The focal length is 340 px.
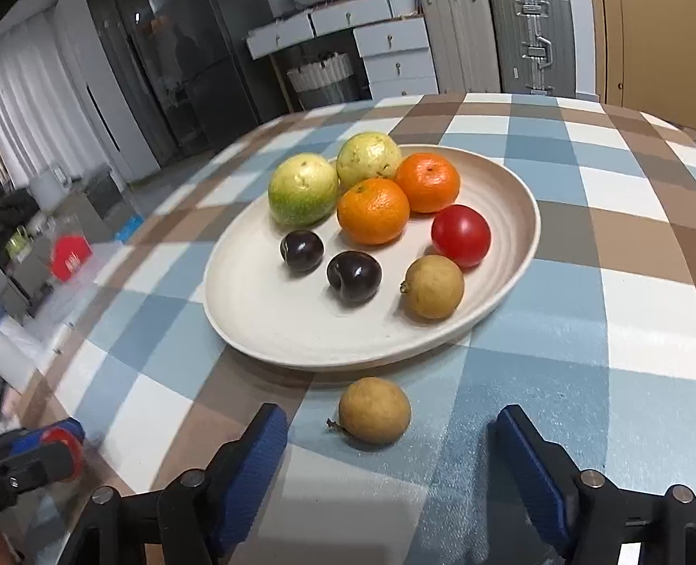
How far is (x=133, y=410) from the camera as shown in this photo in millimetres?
193

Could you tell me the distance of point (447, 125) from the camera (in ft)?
1.221

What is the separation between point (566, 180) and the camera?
235 millimetres

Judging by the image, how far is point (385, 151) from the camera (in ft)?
0.777

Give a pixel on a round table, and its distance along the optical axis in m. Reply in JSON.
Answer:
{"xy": [653, 251], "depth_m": 0.159}

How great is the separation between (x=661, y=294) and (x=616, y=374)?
0.071 meters

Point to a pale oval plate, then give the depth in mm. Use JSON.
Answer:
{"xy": [274, 323], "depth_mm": 201}

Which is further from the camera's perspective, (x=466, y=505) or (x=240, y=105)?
(x=240, y=105)

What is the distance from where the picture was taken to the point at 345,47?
184.9 centimetres

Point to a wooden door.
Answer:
(659,22)

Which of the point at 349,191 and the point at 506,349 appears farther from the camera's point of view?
the point at 349,191

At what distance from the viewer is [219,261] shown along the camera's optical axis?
0.760 ft

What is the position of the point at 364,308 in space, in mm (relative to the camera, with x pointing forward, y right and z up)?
(191, 9, -14)

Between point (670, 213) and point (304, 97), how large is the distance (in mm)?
2357

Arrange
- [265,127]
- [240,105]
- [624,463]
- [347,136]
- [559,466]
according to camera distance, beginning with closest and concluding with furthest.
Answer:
[559,466] → [624,463] → [347,136] → [265,127] → [240,105]

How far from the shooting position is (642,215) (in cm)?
18.5

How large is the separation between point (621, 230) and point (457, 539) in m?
0.219

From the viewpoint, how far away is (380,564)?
3.80 inches

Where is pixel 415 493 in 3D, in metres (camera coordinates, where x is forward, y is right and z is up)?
(0.114, 0.025, -0.083)

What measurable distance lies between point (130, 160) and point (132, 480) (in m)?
4.155
